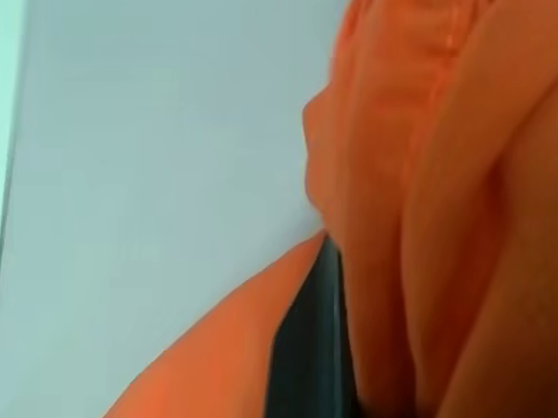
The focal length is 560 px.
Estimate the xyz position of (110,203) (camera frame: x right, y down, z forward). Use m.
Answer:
(-0.081, -0.003, 0.278)

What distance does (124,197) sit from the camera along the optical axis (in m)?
0.277

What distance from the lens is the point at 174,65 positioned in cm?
30.3

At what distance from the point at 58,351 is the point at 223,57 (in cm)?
16.4

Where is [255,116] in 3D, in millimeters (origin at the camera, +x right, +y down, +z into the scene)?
(-12, -46, 276)

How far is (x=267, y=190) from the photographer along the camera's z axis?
258mm

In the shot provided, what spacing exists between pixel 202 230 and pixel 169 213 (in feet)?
0.064

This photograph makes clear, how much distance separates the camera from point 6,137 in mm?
313

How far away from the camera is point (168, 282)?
25.3cm

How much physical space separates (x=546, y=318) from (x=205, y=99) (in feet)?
0.776

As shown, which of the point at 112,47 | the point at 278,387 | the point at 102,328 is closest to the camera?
the point at 278,387

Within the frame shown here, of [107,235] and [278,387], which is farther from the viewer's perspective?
[107,235]

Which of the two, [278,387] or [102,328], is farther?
[102,328]

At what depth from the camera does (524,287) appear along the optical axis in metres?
0.079

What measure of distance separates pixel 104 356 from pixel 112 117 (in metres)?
0.124

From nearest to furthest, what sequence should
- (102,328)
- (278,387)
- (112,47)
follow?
1. (278,387)
2. (102,328)
3. (112,47)

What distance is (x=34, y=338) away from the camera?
0.260m

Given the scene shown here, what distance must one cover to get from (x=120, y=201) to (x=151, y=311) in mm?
59

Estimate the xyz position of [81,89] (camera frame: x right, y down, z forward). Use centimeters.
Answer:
(-10.8, -6.6, 31.4)

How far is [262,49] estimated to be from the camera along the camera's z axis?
29.2 cm

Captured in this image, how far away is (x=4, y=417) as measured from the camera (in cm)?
24.9

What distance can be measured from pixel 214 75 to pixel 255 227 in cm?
9.1

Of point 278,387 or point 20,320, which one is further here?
point 20,320
